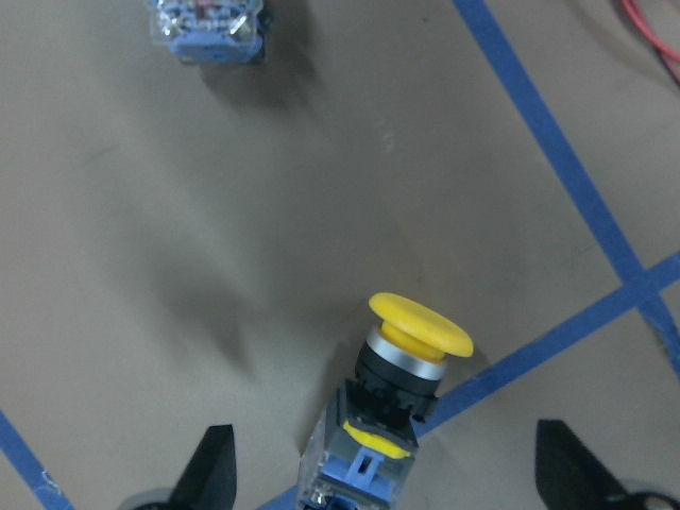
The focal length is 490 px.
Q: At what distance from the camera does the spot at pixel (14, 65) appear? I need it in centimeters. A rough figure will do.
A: Roughly 18 centimeters.
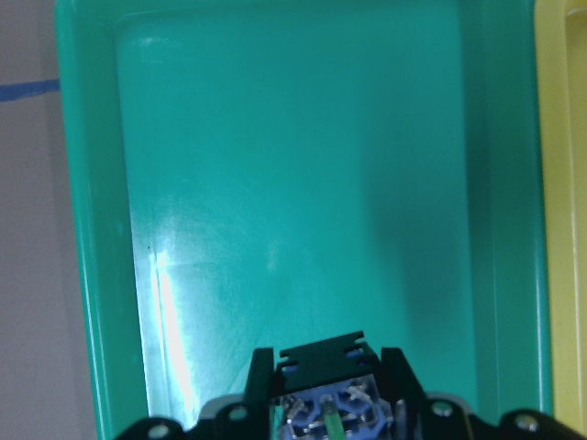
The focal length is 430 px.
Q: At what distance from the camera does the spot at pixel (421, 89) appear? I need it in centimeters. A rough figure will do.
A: Roughly 24 centimeters.
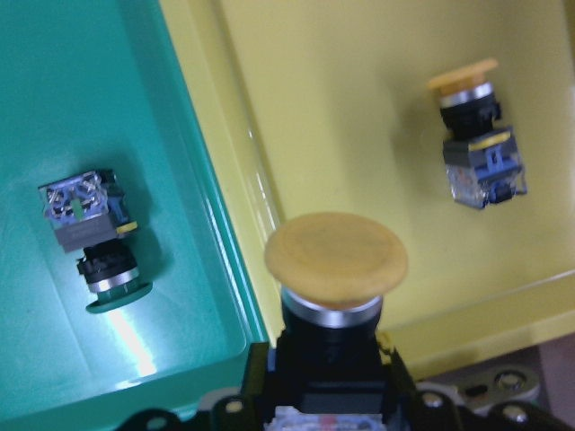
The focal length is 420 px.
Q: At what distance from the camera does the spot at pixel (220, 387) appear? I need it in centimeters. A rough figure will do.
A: Roughly 27 centimeters.
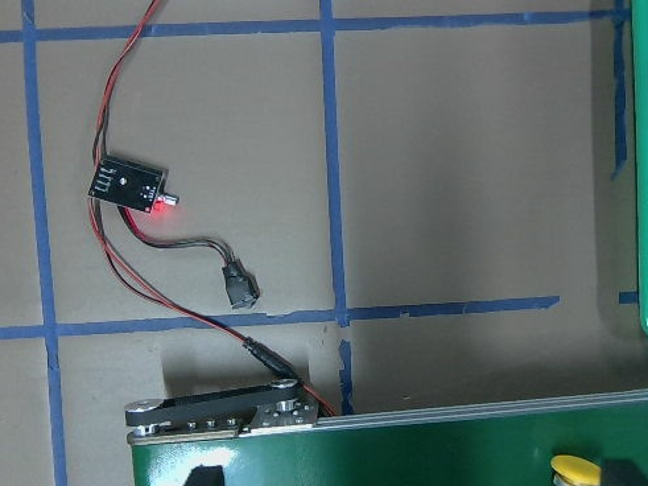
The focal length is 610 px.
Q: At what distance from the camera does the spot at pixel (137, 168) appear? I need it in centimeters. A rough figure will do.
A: Roughly 50 centimeters.
